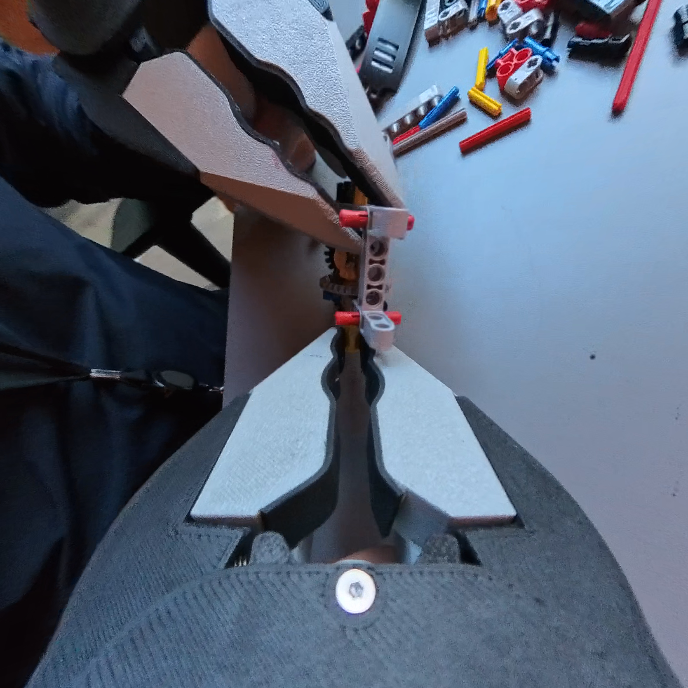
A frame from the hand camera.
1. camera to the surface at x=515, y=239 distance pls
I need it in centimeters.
14.1 cm.
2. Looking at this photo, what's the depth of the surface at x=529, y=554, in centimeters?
5.5 cm.
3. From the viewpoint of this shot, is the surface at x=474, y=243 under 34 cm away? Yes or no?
Yes.
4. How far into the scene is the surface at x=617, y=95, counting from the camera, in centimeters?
13.1 cm.
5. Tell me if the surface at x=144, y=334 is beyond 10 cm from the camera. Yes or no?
Yes.
